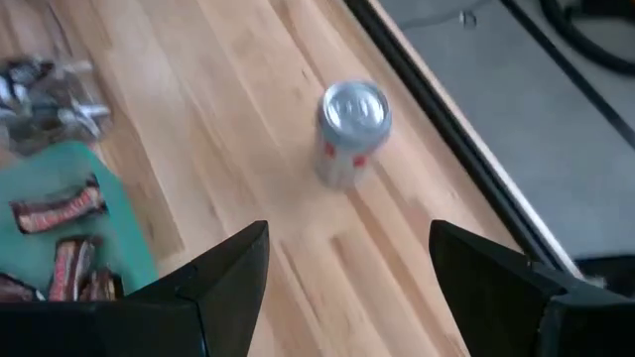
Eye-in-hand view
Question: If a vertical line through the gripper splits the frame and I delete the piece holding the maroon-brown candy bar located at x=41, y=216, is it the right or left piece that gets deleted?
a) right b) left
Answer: b)

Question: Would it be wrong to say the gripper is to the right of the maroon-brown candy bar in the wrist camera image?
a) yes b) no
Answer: b)

